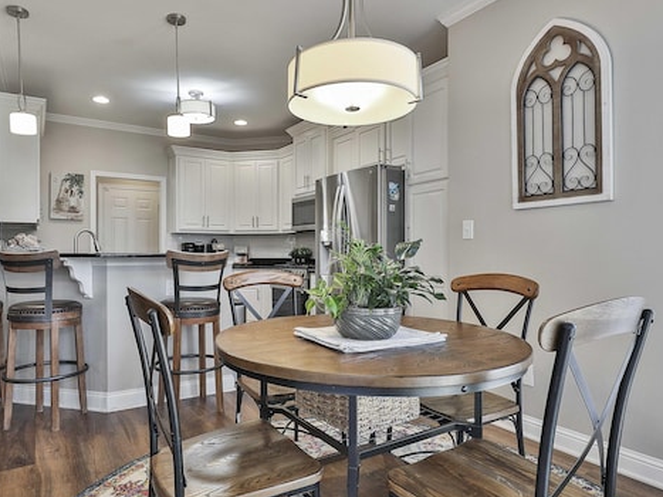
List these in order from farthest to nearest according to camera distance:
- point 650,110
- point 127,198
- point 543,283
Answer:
1. point 127,198
2. point 543,283
3. point 650,110

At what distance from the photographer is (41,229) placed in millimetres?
4962

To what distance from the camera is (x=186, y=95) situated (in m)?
4.58

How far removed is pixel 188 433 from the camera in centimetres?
255

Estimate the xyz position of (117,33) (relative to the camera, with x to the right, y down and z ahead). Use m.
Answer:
(-1.57, -1.58, 3.26)

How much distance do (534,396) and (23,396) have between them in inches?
130

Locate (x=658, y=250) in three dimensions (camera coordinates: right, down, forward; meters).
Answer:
(1.47, 0.01, 2.16)

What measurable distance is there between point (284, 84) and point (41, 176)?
2971 mm

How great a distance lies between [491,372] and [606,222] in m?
1.58

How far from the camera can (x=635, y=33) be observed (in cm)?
224

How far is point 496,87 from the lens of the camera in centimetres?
288

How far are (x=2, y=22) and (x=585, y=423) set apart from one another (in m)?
4.39

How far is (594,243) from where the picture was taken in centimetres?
239

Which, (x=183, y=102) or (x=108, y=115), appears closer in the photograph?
(x=183, y=102)

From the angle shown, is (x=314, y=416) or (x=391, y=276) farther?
(x=314, y=416)

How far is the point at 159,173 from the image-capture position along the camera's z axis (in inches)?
226

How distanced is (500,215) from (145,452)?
2413mm

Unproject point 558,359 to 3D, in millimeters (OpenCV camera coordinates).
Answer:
(449, 221, 941)

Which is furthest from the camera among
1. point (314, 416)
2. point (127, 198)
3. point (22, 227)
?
point (127, 198)

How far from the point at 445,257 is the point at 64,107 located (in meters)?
4.27

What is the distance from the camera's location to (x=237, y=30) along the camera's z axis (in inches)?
129

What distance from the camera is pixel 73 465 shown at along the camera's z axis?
2164 mm

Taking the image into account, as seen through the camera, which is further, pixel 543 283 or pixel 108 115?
pixel 108 115
